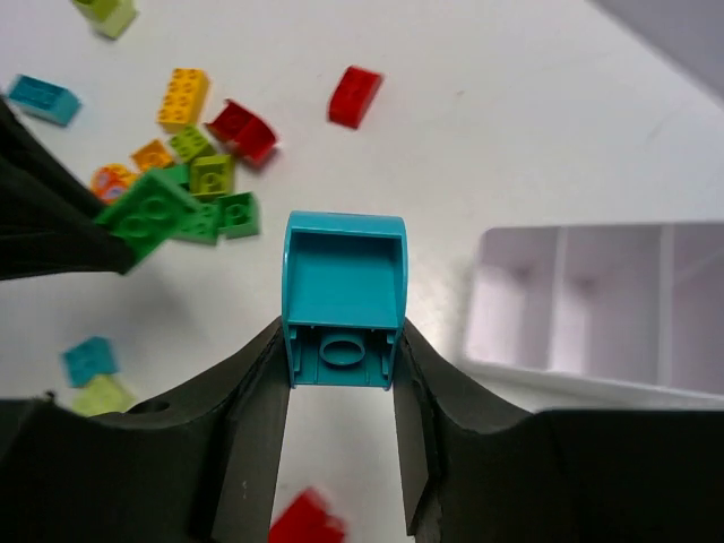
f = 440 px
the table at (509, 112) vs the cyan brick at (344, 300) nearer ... cyan brick
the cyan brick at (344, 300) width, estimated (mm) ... 34
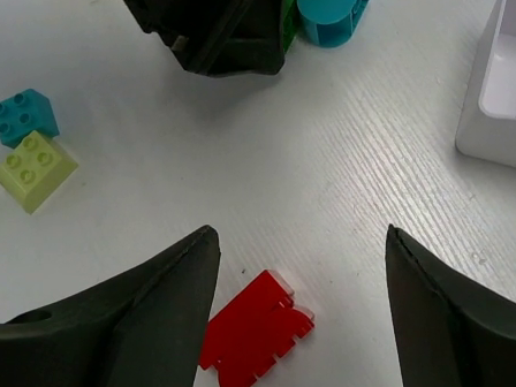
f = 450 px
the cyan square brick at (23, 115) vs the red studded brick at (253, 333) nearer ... red studded brick
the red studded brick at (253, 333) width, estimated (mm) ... 58
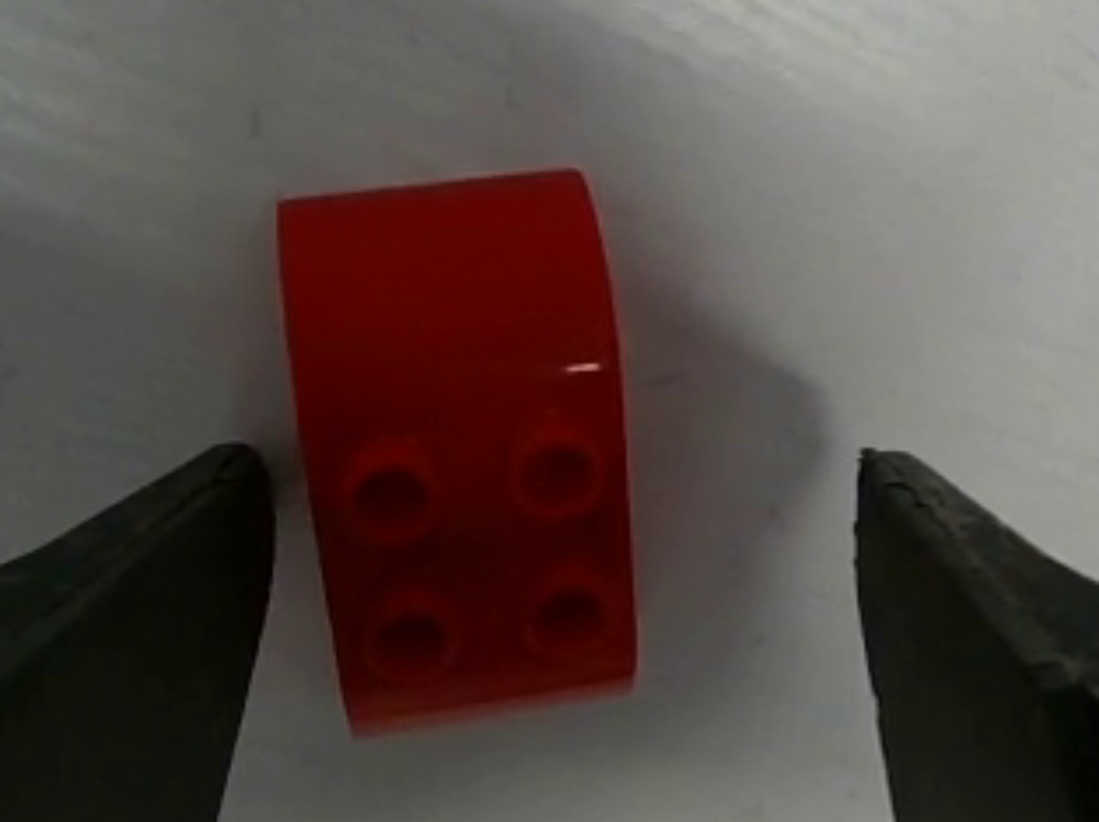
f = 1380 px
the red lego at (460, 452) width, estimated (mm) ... 31
